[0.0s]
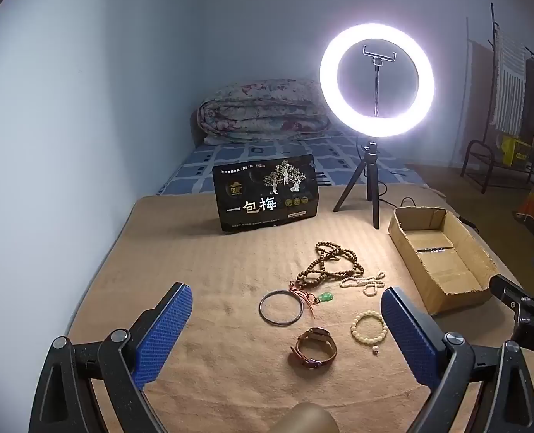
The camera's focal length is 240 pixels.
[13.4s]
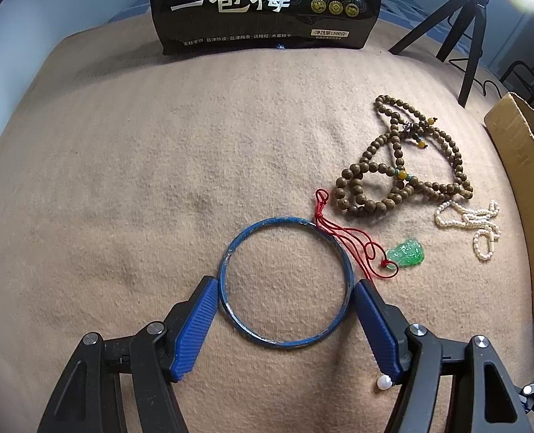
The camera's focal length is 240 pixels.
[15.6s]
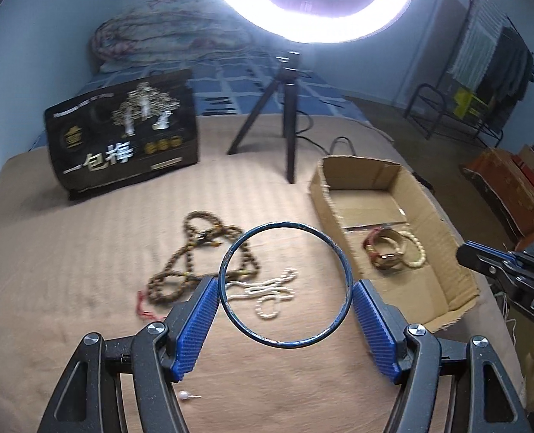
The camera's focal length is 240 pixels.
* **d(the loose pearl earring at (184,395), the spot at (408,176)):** 429 millimeters
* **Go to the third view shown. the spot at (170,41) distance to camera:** 733 millimeters
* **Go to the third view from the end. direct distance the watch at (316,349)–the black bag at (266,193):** 349 millimeters
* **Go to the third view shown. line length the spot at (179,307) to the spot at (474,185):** 1814 millimeters
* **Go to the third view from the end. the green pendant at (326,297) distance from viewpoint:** 380 millimeters
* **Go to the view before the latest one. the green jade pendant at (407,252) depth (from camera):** 127 millimeters
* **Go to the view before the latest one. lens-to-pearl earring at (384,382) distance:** 95 millimeters
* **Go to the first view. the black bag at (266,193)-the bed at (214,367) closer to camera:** the bed
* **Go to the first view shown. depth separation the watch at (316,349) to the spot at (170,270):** 150 millimeters
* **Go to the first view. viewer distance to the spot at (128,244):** 524 millimeters
